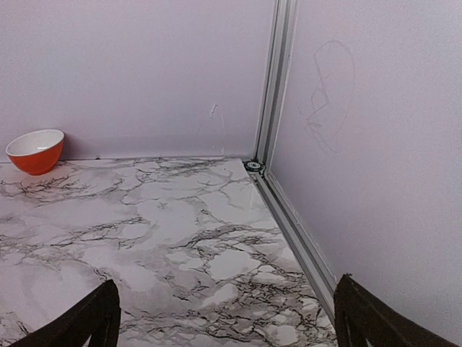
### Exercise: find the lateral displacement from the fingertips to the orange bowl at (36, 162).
0.311 meters left

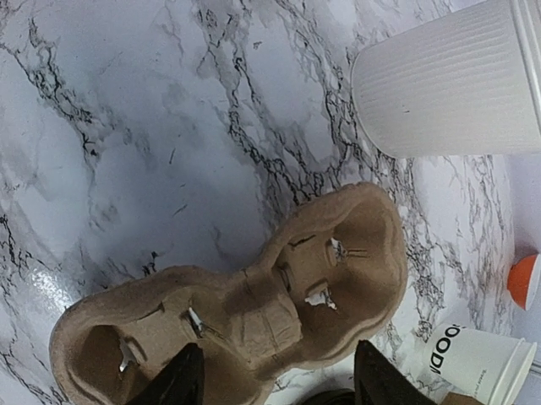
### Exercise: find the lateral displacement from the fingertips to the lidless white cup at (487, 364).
0.216 meters right

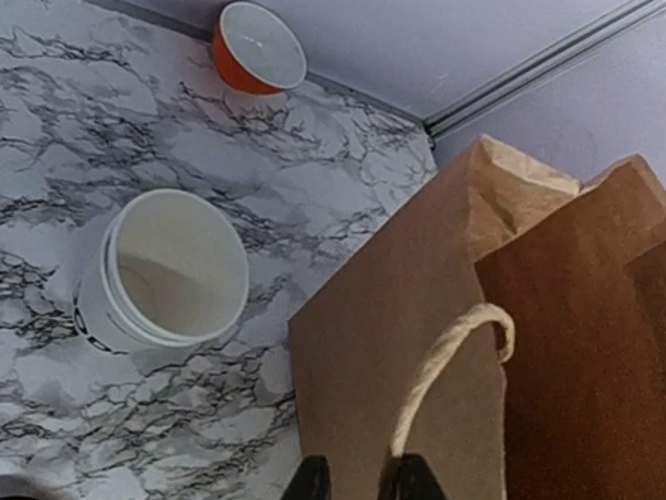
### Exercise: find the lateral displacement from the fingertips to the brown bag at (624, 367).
0.137 meters right

